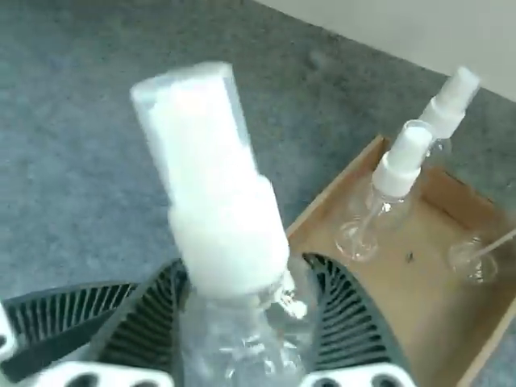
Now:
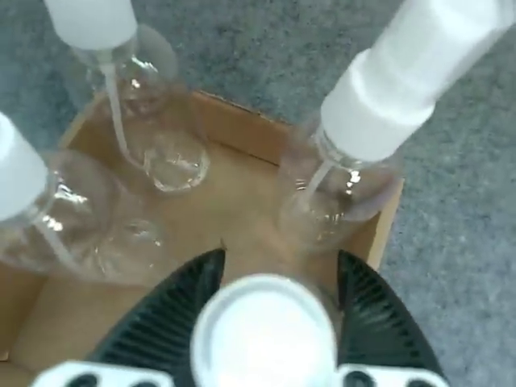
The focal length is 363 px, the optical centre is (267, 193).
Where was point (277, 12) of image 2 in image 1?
[472, 123]
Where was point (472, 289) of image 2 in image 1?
out of view
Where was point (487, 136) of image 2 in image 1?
out of view
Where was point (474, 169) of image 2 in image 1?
out of view
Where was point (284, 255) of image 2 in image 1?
[452, 277]
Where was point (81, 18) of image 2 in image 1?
[442, 124]
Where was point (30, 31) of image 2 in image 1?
[309, 95]
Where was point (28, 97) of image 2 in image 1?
[304, 134]
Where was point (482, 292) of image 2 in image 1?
out of view
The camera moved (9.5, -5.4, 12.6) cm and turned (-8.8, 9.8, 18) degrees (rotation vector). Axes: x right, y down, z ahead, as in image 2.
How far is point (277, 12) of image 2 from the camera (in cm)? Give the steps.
Same point in image 1: (472, 123)
Lens distortion: small
Without the rotation = (472, 123) rotated by (8.8, -9.8, -18) degrees = (367, 21)
Disparity in x = 367 - 277 = 90 px
Pixels from centre = 367 - 267 = 100 px
Depth = (focal length * move right - pixels from centre * move ahead) / disparity = (363 * 9.5 - 100 * 12.6) / 90 = (3448.5 - 1260) / 90 = 2188.5 / 90 = 24.3 cm
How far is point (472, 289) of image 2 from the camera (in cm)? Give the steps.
Same point in image 1: out of view, so can't triangulate
Depth: about 19.1 cm
